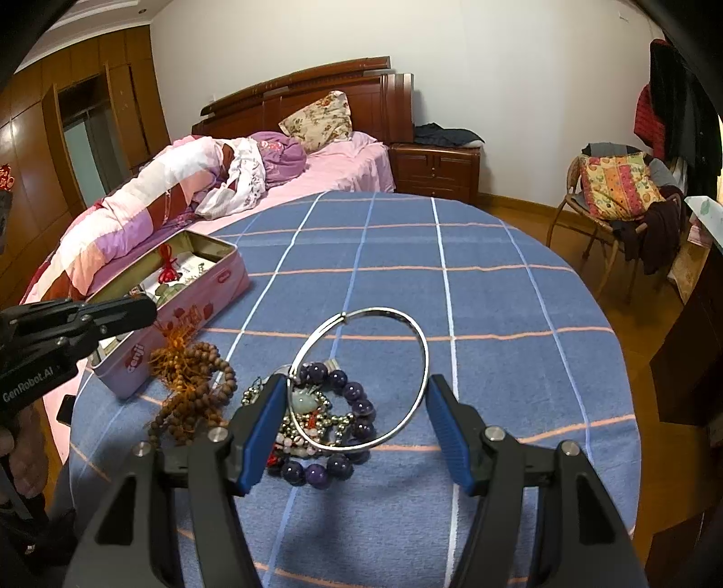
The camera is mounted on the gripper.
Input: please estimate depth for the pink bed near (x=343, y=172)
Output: The pink bed near (x=343, y=172) sits 111.0 cm from the camera.
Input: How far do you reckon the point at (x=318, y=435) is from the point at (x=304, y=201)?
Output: The direct distance between the point at (x=318, y=435) and the point at (x=304, y=201) works out to 37.3 cm.
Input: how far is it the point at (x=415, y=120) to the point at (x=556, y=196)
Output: distance from the point at (x=415, y=120) to the point at (x=556, y=196) is roughly 113.6 cm
